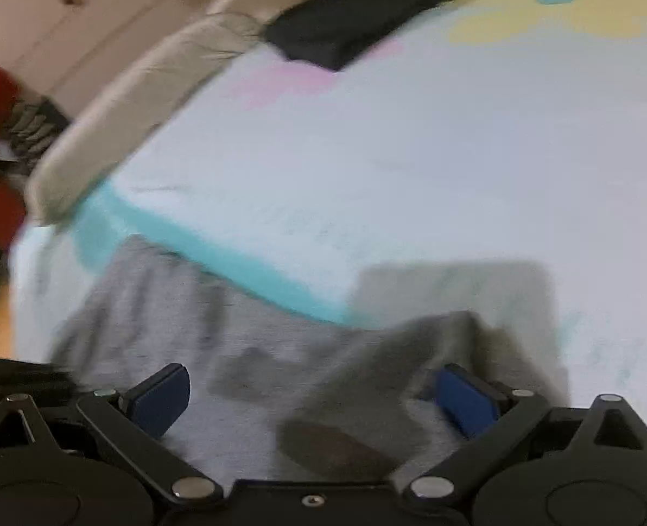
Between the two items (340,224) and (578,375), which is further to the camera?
(340,224)

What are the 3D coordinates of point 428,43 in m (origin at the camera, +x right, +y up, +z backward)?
(0.101, 0.212, -0.341)

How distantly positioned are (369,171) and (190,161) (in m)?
0.241

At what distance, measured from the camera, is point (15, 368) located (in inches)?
7.60

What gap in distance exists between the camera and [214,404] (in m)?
0.184

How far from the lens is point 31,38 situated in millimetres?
645

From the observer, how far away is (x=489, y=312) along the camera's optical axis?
156 millimetres

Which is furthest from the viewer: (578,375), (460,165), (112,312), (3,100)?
(3,100)

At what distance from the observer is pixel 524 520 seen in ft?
0.146

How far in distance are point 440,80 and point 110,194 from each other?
45.0cm

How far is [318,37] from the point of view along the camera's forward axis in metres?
0.430

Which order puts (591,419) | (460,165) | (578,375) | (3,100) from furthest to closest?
(3,100) > (460,165) > (578,375) > (591,419)

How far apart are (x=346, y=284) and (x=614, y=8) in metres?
0.362

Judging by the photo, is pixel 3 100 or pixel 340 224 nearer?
pixel 340 224

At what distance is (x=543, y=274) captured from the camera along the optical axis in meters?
0.155

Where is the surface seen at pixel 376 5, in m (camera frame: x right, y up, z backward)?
(0.065, 0.307, -0.412)

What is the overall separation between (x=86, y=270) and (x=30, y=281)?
0.736ft

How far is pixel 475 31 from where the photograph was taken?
31.8 cm

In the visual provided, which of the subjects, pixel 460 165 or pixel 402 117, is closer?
pixel 460 165

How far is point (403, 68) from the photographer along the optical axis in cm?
32.8

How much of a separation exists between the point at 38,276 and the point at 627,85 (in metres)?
0.699

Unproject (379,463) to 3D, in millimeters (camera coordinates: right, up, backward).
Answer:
(20, -69, -127)

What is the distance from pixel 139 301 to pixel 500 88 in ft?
0.957
